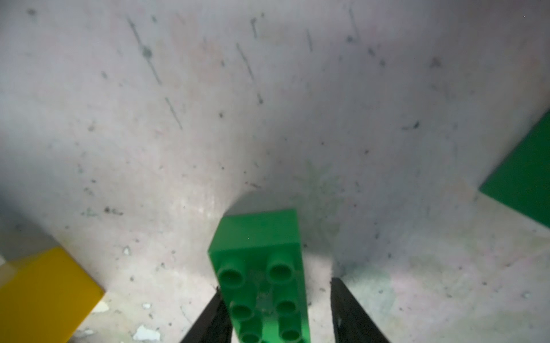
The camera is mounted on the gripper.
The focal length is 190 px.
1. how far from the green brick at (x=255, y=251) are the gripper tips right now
0.041 m
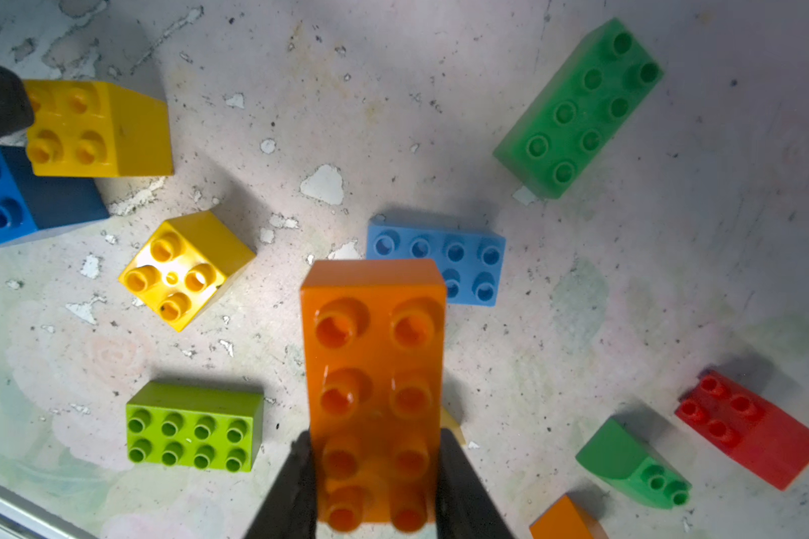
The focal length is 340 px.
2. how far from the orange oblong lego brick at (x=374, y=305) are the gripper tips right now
0.046 m
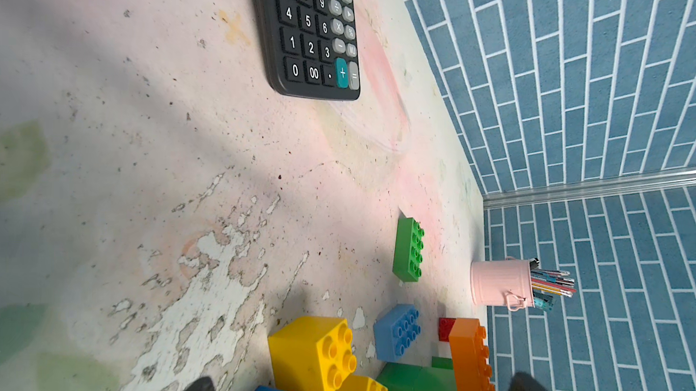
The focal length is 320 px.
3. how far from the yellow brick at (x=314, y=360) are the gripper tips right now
0.095 m
